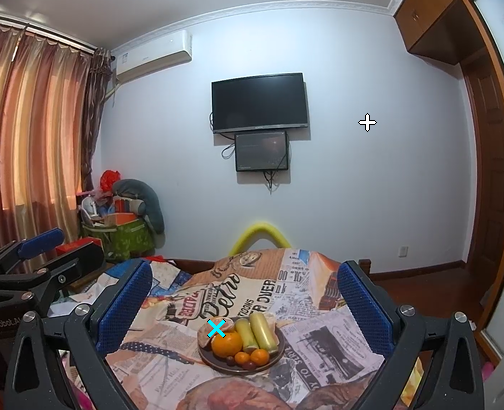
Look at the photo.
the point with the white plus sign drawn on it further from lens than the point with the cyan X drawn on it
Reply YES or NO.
YES
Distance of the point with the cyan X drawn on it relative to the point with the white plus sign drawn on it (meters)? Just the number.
1.70
